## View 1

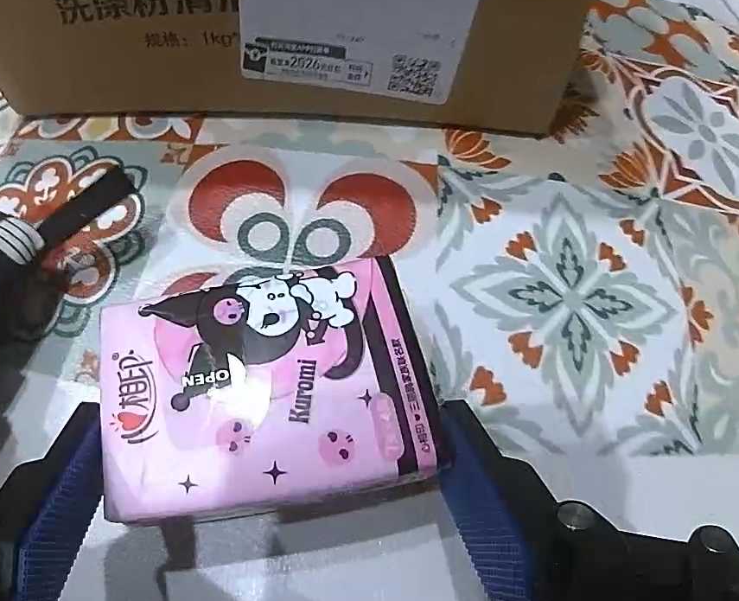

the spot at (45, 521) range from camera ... 6.8 cm
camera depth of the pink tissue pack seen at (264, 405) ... 10.0 cm
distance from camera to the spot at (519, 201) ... 17.9 cm
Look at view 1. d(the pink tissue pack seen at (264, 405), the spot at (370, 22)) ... 12.0 cm
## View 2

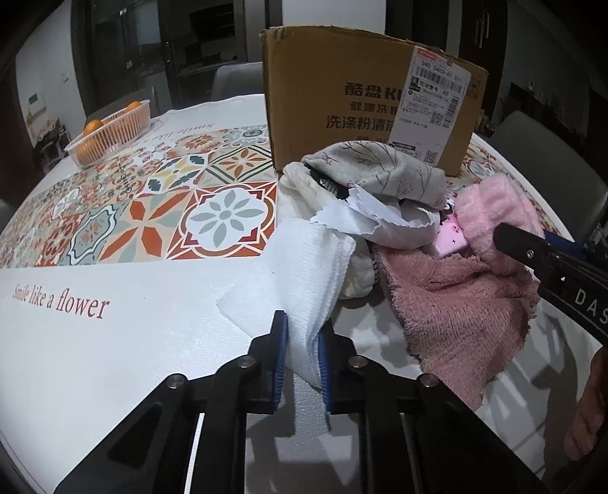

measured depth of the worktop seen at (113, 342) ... 11.7 cm
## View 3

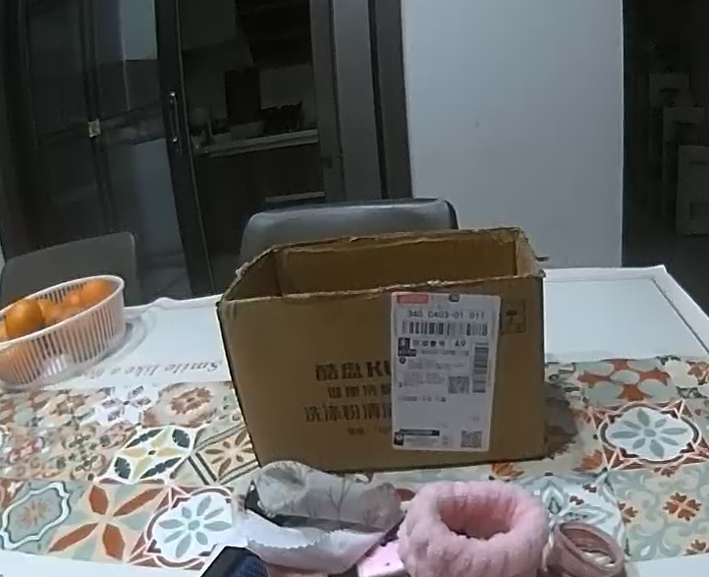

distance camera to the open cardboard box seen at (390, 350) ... 41.9 cm
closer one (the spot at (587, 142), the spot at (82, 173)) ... the spot at (587, 142)
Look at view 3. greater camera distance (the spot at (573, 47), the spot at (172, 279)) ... the spot at (172, 279)
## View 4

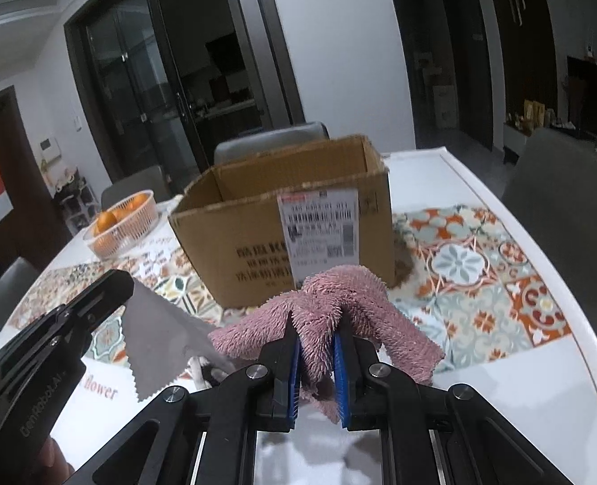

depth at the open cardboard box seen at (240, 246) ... 28.5 cm
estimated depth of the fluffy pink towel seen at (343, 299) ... 12.0 cm
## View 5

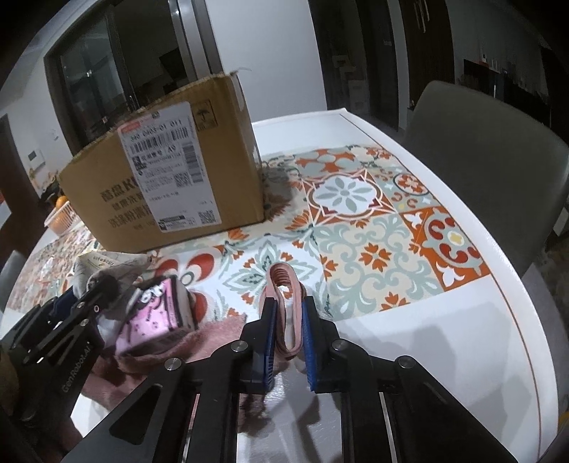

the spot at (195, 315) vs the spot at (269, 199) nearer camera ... the spot at (195, 315)
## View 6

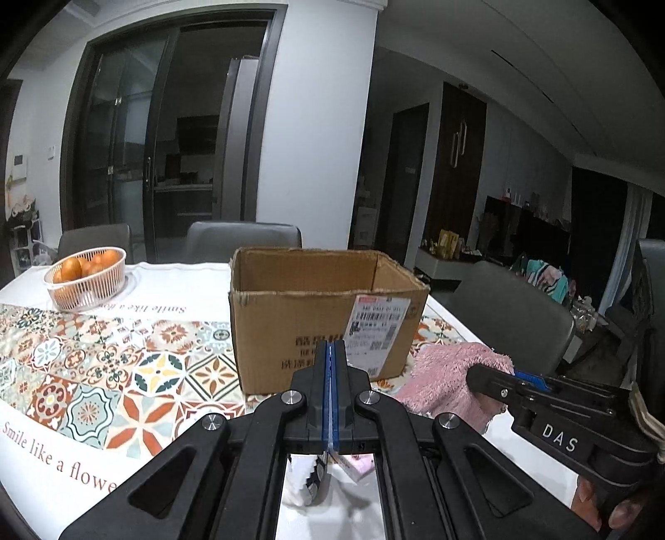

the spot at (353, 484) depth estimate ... 20.1 cm
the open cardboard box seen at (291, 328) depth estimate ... 26.4 cm
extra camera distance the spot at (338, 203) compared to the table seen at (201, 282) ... 93.4 cm
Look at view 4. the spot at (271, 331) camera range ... 11.9 cm
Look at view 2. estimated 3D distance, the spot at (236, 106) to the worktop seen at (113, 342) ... 53.5 cm
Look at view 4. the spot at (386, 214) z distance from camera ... 25.1 cm
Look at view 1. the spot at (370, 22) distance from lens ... 15.1 cm
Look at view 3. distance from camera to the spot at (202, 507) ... 45.3 cm
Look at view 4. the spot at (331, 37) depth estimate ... 109.7 cm
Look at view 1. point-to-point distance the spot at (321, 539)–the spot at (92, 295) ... 10.2 cm
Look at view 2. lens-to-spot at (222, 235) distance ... 17.7 cm
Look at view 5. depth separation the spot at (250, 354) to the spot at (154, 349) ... 5.5 cm
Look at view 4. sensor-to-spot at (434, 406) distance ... 6.1 cm
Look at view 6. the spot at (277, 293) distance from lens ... 24.2 cm
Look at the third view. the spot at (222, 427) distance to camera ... 57.1 cm
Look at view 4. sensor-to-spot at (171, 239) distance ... 58.4 cm
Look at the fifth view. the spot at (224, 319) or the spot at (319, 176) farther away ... the spot at (319, 176)
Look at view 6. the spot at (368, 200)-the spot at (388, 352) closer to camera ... the spot at (388, 352)
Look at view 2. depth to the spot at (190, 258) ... 16.3 cm
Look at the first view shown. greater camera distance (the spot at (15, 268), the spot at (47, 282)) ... the spot at (47, 282)
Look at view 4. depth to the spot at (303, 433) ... 20.2 cm
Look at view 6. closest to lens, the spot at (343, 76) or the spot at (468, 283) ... the spot at (468, 283)
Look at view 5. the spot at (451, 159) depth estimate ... 26.0 cm
